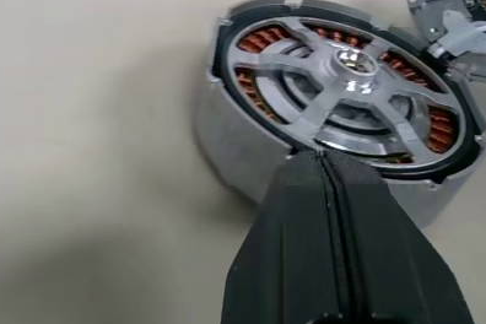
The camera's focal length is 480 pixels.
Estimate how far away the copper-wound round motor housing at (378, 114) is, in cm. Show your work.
Physical span ≈ 8.9 cm
Edges: (203, 87), (485, 131)
Span in the image = √((485 - 203)² + (131 - 87)²) = 285 px
Depth = focal length · physical span / span in the image = 480 · 8.9 / 285 = 15.0 cm
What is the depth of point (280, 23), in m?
0.16
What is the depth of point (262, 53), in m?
0.15
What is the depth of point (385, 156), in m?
0.13
